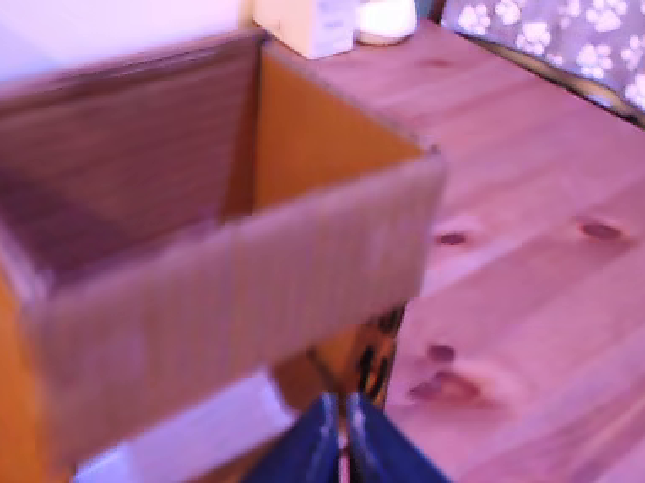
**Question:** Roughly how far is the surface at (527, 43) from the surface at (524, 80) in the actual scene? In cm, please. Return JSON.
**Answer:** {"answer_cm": 5.7}

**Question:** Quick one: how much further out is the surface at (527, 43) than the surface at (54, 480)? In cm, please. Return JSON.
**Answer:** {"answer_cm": 49.3}

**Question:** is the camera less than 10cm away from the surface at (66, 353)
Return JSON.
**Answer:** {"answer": false}

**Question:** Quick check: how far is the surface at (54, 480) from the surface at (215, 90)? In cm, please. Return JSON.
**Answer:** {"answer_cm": 16.3}

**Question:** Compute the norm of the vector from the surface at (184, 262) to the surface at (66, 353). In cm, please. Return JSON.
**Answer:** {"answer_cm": 4.1}

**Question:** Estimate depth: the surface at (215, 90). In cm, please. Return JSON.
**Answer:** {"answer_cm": 31.5}

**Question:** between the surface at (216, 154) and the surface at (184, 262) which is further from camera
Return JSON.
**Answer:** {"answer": "surface at (216, 154)"}

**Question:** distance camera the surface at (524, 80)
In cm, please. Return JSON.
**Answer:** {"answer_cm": 69.7}

